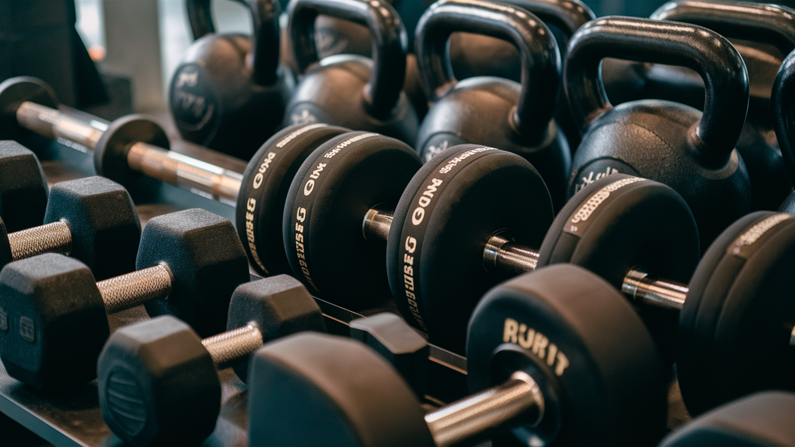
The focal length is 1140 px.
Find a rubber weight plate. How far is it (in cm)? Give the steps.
Location: (459, 234)
Opposite edges: (411, 323), (505, 151)
Size in the image = √((505 − 411)² + (323 − 151)²) = 196 px
Actual size ≈ 18.7 cm
Distance from the camera = focal length × actual size ÷ size in the image = 1140 × 18.7 ÷ 196 = 108.8 cm
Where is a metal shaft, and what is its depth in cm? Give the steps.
Location: (136, 155)
Opposite edges: (17, 109), (238, 190)
Size in the image = √((238 − 17)² + (190 − 109)²) = 235 px
Actual size ≈ 31.6 cm
Distance from the camera = focal length × actual size ÷ size in the image = 1140 × 31.6 ÷ 235 = 153.3 cm
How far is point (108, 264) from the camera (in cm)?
121.9
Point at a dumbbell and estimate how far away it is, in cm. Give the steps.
Location: (505, 376)
Opposite edges: (248, 401), (658, 357)
Size in the image = √((658 − 248)² + (401 − 357)²) = 412 px
Actual size ≈ 31.8 cm
Distance from the camera = focal length × actual size ÷ size in the image = 1140 × 31.8 ÷ 412 = 88.0 cm
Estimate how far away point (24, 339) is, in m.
1.018
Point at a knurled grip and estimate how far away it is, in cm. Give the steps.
Location: (135, 288)
Opposite edges: (102, 298), (171, 277)
Size in the image = √((171 − 102)² + (298 − 277)²) = 72 px
Actual size ≈ 7.0 cm
Distance from the camera = focal length × actual size ÷ size in the image = 1140 × 7.0 ÷ 72 = 110.8 cm
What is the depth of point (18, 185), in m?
1.322
